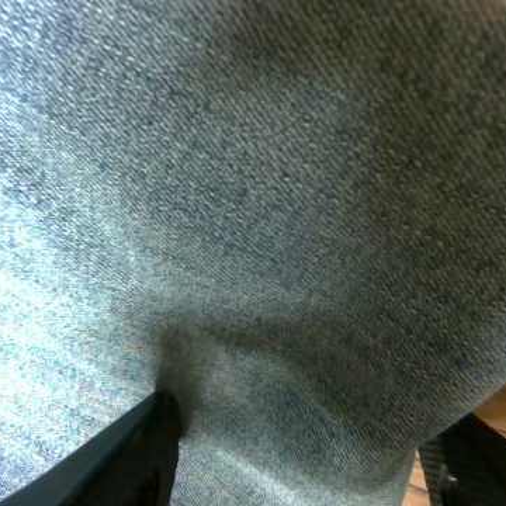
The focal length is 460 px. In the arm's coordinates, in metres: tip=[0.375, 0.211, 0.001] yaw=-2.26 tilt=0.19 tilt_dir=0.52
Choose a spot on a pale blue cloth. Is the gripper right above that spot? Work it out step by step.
Pale blue cloth: pixel (304, 201)
Going straight down, the gripper lands at: (300, 405)
Gap right in the picture ≈ 0.001 m
Gap up in the picture ≈ 0.046 m
Picture right, in the arm's axes = (cos(yaw), sin(yaw)) = (cos(-2.26), sin(-2.26)) = (-0.636, -0.772)
Picture up, in the arm's axes = (-sin(yaw), cos(yaw)) = (0.772, -0.636)
Move = gap right · picture right + gap up · picture up = 0.001 · (-0.636, -0.772) + 0.046 · (0.772, -0.636) = (0.035, -0.030) m
New position = tip + move = (0.375, 0.211) + (0.035, -0.030) = (0.410, 0.181) m
Distance to move = √(0.035² + (-0.030)²) = 0.046 m
Lined up (within 0.02 m)? 0.046 ≥ 0.02, so no
